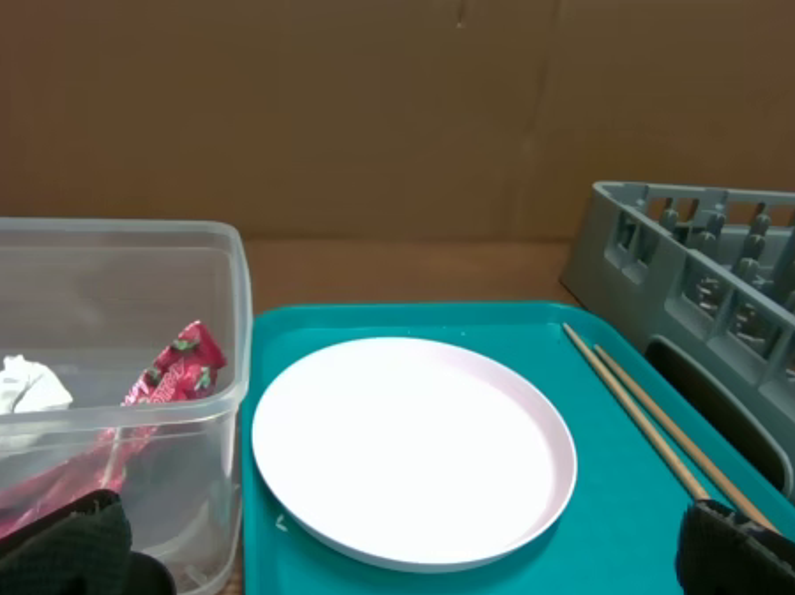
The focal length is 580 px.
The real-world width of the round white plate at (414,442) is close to 18.0cm.
